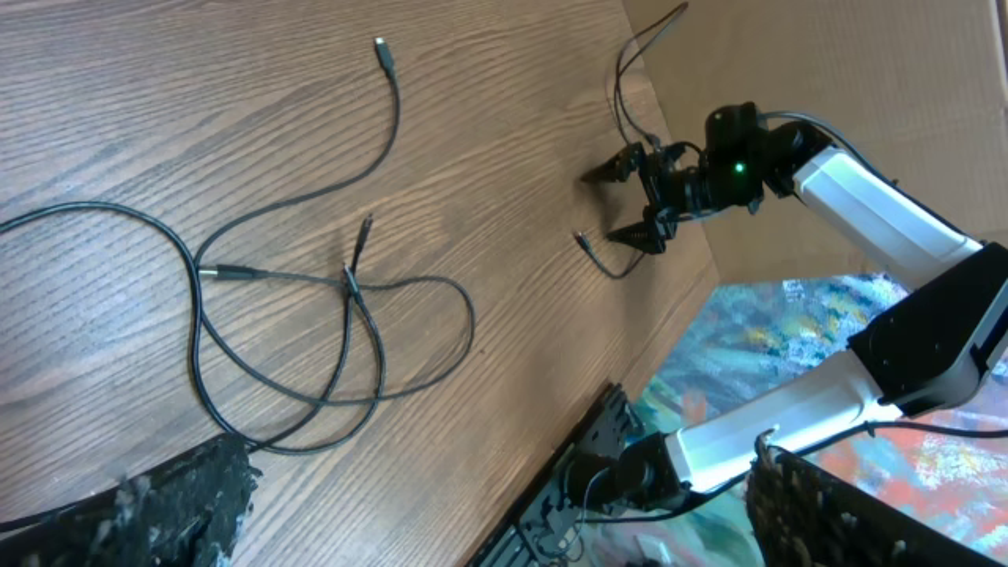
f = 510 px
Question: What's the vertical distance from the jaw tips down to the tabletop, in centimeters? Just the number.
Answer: 37.5

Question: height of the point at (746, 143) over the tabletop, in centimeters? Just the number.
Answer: 21.4

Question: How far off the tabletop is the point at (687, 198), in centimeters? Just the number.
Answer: 14.6

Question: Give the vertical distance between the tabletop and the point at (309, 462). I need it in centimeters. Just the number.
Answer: 0.0

